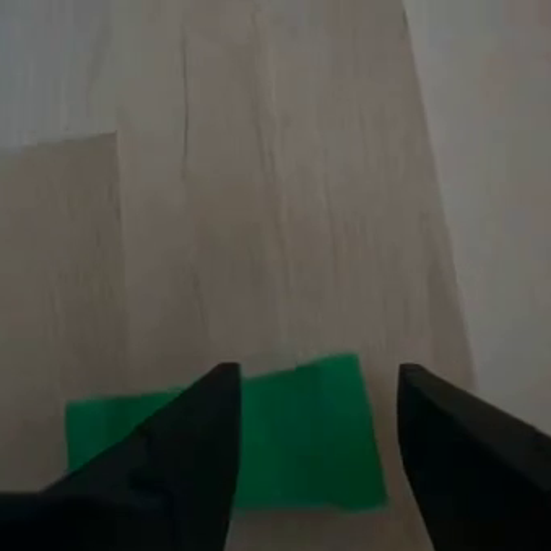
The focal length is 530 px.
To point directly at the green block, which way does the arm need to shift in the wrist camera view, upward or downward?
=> down
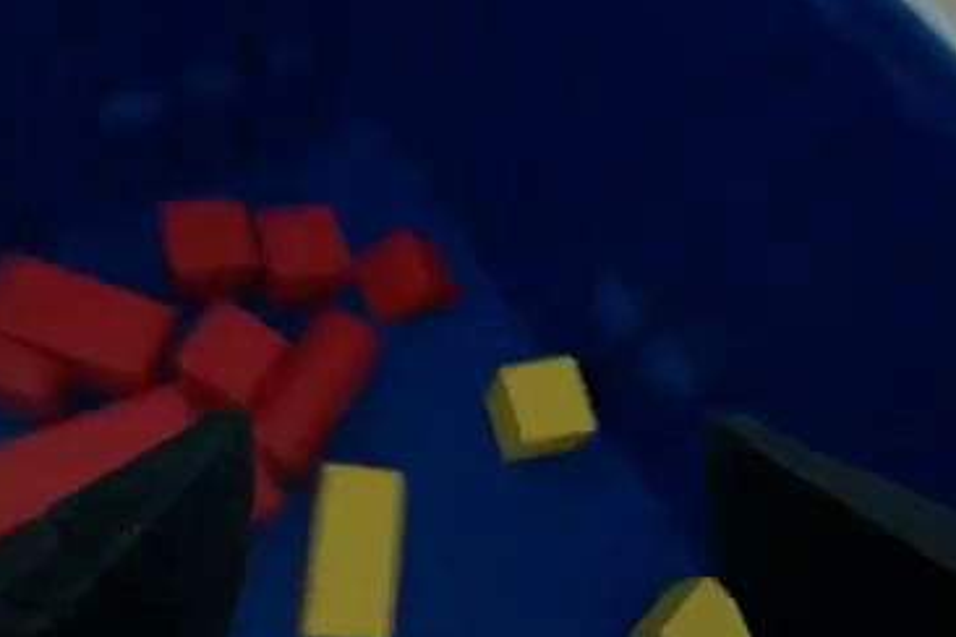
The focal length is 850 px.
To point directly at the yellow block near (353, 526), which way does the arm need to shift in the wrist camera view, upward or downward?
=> down
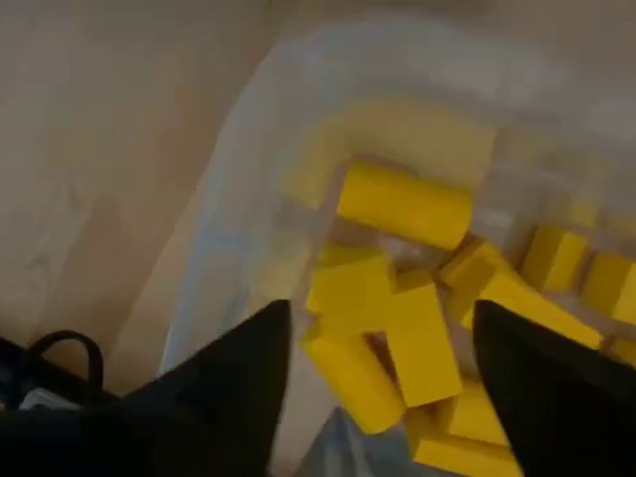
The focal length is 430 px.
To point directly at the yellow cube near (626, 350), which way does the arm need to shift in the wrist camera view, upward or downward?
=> down
